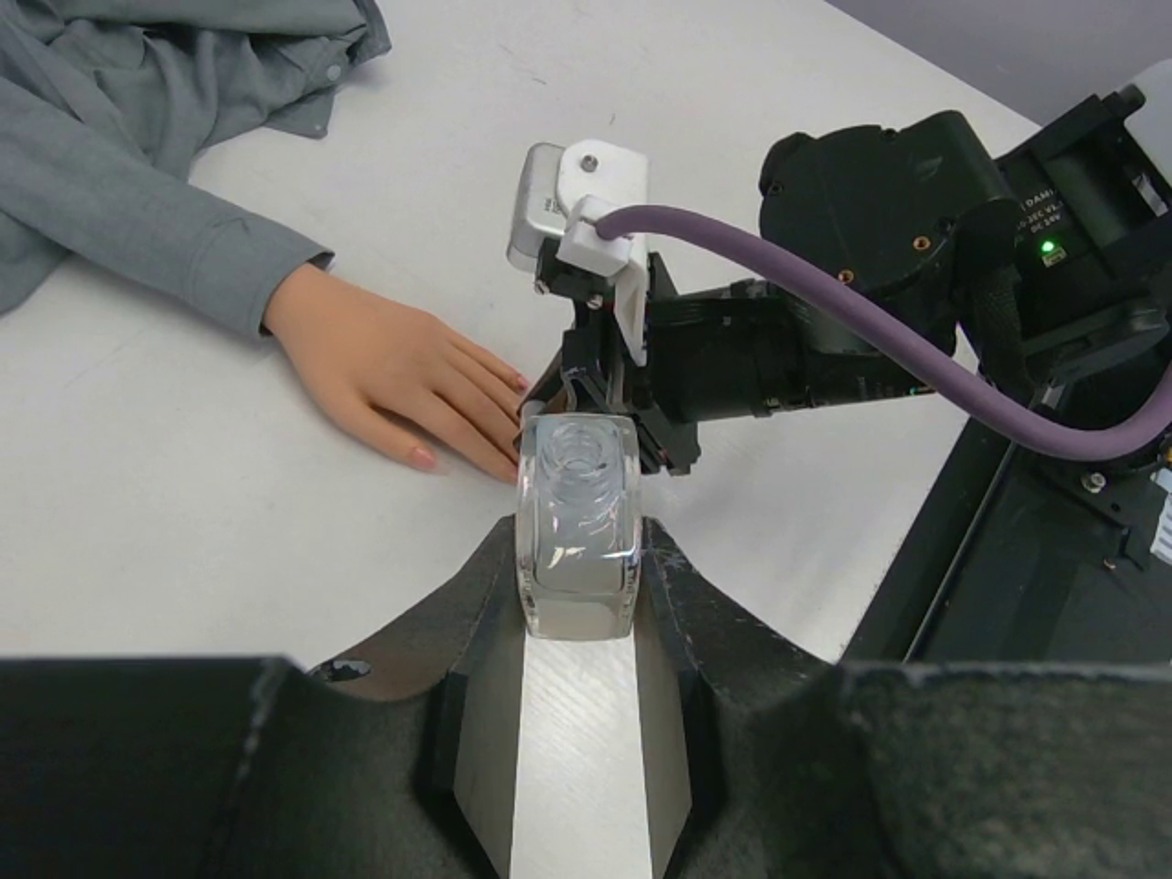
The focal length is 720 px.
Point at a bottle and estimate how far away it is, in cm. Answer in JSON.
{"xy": [579, 513], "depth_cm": 12.1}
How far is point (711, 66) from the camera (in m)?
0.611
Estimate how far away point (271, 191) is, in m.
0.487
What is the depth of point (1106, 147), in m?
0.240
